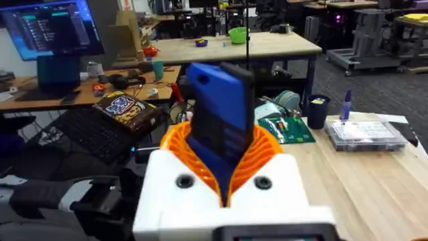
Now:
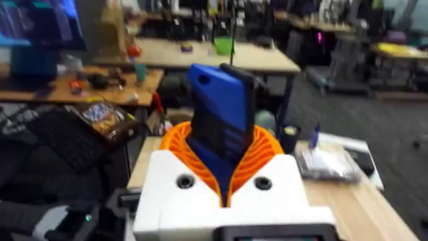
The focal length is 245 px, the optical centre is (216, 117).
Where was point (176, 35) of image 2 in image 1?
[189, 34]
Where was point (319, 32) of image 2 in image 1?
[337, 11]
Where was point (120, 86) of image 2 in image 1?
[139, 85]
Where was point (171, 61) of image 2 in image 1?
[187, 57]
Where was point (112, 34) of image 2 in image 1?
[128, 37]
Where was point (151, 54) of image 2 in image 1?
[167, 52]
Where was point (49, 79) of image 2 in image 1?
[73, 85]
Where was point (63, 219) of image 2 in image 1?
[87, 192]
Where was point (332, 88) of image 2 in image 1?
[358, 66]
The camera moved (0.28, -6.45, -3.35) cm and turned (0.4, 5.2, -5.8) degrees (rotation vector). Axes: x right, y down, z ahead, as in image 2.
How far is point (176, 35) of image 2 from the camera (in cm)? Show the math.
In image 1: (189, 34)
Lens distortion: small
With the camera's turn undone = (189, 34) rotated by (-0.4, -5.2, 5.8) degrees = (175, 31)
Shift in y = 31 - 35 = -4 px, too small to triangulate
Estimated depth ~ 325.3 cm
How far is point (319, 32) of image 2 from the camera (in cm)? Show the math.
In image 1: (337, 11)
Lens distortion: small
With the camera's turn undone = (337, 11) rotated by (-0.4, -5.2, 5.8) degrees = (320, 28)
Shift in y = 28 - 32 = -4 px, too small to triangulate
Estimated depth ~ 553.9 cm
